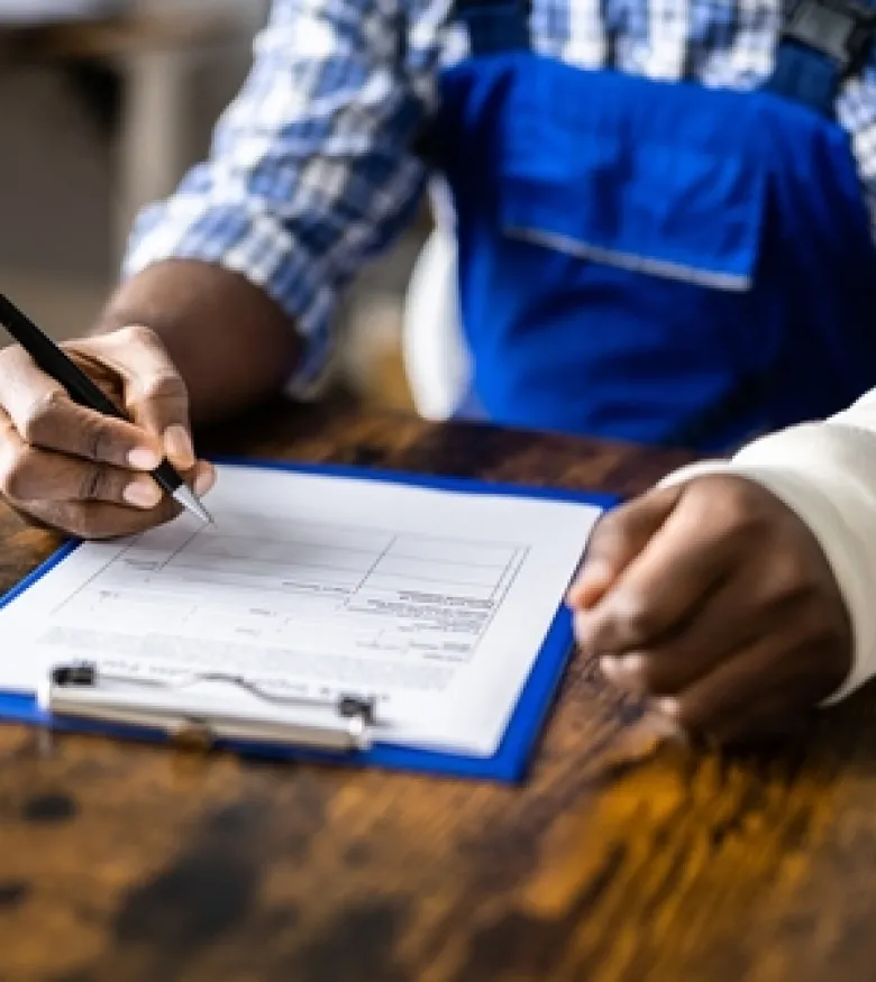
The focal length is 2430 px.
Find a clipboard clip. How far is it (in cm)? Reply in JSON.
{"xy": [209, 725], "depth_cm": 93.5}
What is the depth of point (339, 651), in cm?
99.3
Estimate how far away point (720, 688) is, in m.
0.930
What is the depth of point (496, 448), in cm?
126.5
